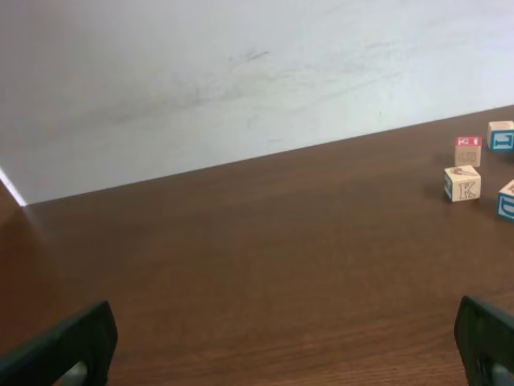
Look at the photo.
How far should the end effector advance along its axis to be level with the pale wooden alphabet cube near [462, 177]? 0.287 meters from the fingertips.
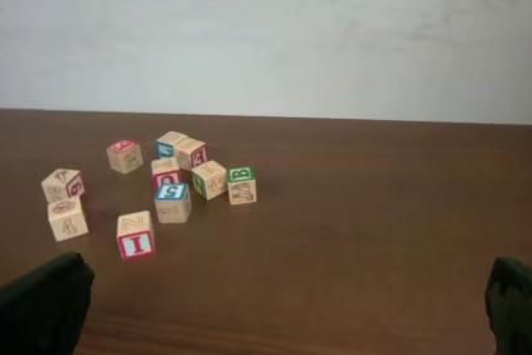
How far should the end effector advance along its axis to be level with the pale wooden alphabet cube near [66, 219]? 0.262 meters from the fingertips.
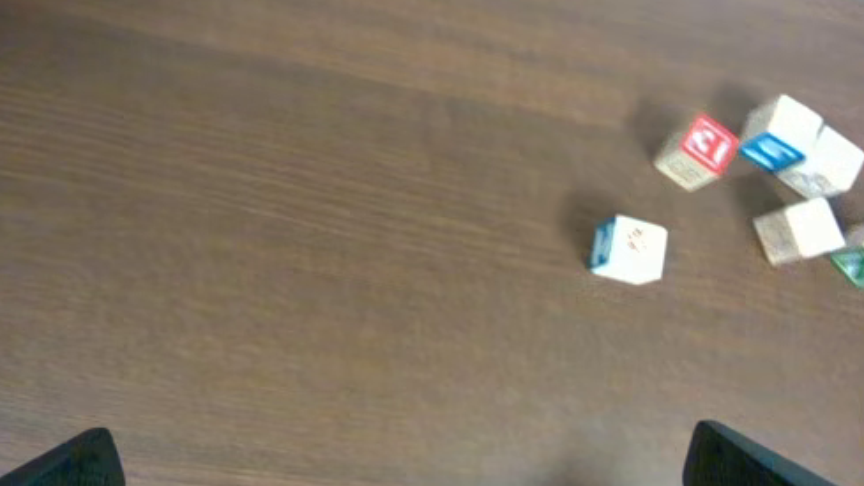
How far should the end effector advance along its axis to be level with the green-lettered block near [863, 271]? 0.251 meters from the fingertips.
